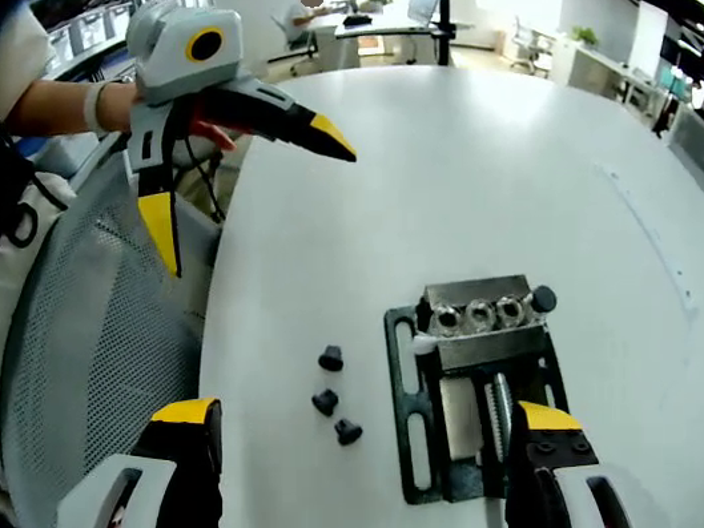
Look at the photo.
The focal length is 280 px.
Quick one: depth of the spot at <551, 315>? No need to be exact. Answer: It's roughly 21 cm from the lens.
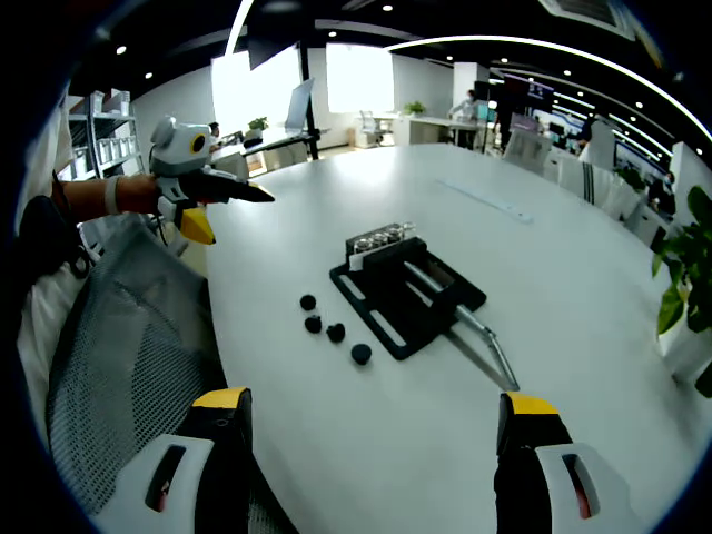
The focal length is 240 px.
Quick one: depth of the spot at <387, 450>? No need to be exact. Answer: It's roughly 15 cm from the lens.
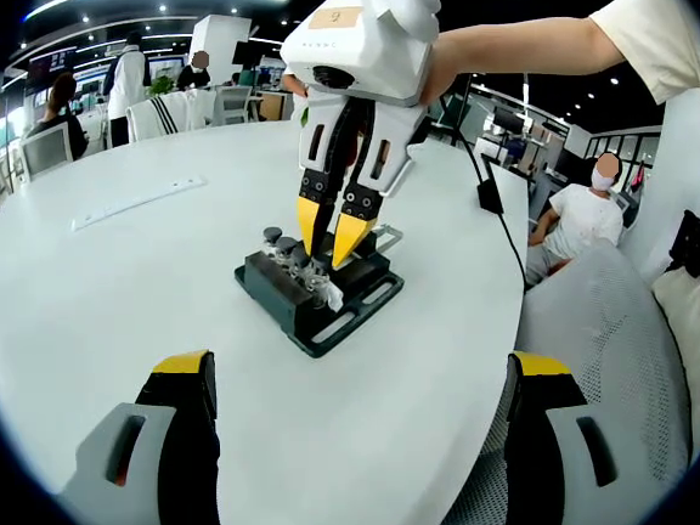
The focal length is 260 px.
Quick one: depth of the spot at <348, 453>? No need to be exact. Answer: It's roughly 15 cm from the lens.
